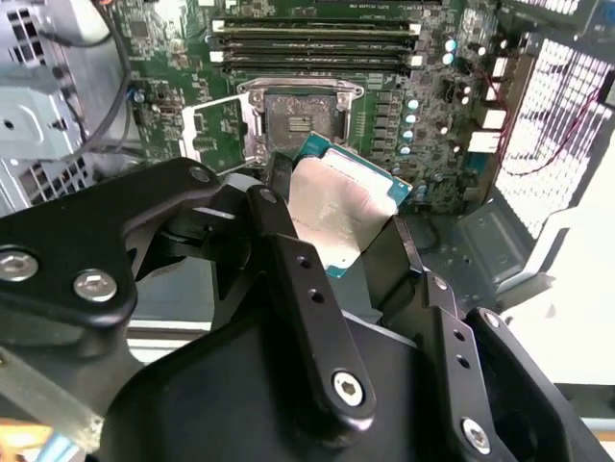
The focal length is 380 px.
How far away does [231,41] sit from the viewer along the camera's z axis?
0.283m

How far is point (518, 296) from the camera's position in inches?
9.64

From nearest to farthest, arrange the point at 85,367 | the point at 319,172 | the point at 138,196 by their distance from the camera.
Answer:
the point at 85,367 < the point at 138,196 < the point at 319,172

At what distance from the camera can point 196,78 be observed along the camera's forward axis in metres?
0.306

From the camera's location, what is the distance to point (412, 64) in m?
0.278

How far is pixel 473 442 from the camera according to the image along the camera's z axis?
0.211 ft

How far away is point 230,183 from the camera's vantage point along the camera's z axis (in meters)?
0.119

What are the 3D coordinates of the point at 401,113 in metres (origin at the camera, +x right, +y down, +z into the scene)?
(0.080, -0.097, 0.318)

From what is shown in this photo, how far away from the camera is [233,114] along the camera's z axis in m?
0.324

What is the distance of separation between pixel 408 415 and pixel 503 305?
8.28 inches

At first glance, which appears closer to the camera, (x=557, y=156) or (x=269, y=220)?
(x=269, y=220)

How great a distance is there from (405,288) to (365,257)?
0.107 feet

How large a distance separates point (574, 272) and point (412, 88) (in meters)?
0.178

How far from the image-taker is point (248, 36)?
28.3 centimetres

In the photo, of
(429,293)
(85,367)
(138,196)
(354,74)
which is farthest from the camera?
(354,74)

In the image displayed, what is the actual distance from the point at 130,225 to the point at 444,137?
307 mm

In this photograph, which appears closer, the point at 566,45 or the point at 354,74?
the point at 566,45

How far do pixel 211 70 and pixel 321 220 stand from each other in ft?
0.709

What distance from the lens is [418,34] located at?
10.51 inches

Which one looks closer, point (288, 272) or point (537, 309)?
point (288, 272)

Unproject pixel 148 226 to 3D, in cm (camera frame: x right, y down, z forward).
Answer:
(-3.5, -0.1, 8.4)

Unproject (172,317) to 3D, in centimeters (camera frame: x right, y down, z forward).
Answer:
(-9.2, 6.0, 26.1)

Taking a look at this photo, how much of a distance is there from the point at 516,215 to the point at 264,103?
213 millimetres
